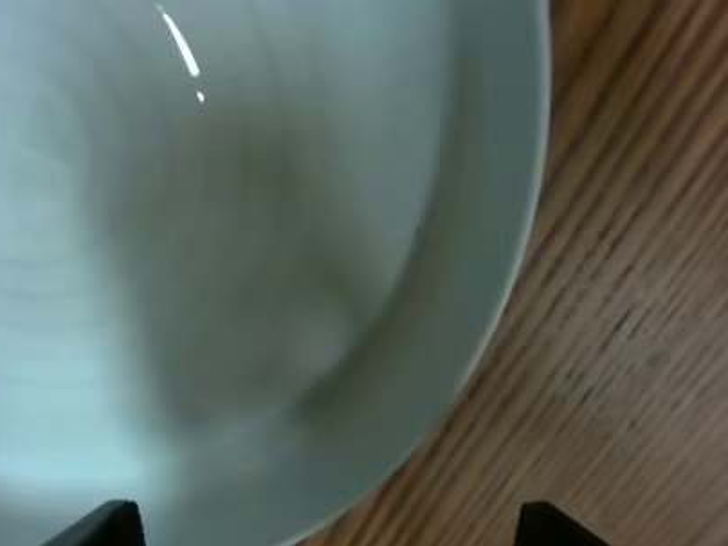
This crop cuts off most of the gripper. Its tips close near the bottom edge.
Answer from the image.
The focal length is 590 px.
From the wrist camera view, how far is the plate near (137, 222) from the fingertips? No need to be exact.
7 centimetres
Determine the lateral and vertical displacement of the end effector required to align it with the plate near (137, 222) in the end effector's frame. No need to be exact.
left 4 centimetres, up 4 centimetres
